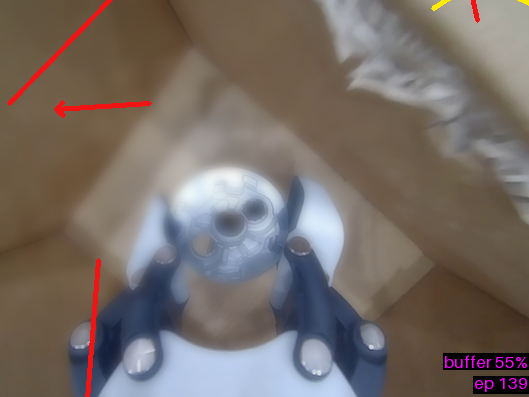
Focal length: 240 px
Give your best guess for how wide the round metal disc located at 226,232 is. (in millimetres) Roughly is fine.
48 mm
